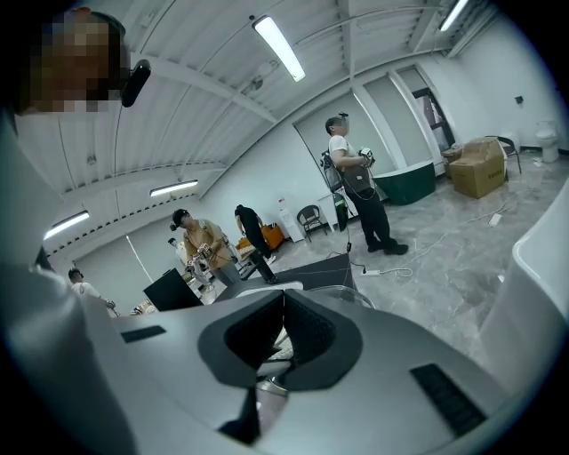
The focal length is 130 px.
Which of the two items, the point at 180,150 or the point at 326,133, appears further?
the point at 326,133

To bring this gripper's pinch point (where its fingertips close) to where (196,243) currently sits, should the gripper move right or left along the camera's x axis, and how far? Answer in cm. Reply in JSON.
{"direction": "left", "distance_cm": 104.2}

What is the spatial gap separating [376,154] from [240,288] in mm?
3381

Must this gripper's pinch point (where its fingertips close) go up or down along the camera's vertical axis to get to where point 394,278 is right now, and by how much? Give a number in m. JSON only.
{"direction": "down", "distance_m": 0.454}

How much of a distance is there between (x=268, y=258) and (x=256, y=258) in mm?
2507

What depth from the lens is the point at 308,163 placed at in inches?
116.84

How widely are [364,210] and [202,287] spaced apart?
455.6 centimetres

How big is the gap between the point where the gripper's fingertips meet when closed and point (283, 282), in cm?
54.1

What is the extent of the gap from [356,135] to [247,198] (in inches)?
127.15

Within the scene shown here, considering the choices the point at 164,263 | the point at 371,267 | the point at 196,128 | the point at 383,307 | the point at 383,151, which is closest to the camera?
the point at 383,307

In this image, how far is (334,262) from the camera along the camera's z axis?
53.1cm

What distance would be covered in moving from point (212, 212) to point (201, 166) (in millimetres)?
2099

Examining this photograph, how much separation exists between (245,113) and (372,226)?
2907 millimetres

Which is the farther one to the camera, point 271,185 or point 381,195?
point 271,185

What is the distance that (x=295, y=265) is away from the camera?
2288 millimetres

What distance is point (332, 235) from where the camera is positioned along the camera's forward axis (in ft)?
8.55

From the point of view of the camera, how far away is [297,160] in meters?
3.02

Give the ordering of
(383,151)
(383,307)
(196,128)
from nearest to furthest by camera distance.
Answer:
(383,307)
(196,128)
(383,151)

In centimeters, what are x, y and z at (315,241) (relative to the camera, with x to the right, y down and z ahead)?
(66.0, 35.9, 282.3)

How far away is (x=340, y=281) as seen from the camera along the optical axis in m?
0.41

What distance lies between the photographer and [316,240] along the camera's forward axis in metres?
2.79

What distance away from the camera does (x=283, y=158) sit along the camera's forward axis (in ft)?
10.22

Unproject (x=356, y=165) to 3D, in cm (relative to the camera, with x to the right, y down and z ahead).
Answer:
(67.6, -55.7, 112.0)

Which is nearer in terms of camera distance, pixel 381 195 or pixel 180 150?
pixel 180 150

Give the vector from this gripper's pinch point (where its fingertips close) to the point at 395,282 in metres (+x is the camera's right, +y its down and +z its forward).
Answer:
(1.016, 0.473, 0.855)

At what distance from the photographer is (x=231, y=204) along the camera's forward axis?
4120mm

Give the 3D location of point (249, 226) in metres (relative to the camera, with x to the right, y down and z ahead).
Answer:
(-0.733, 0.033, 2.752)
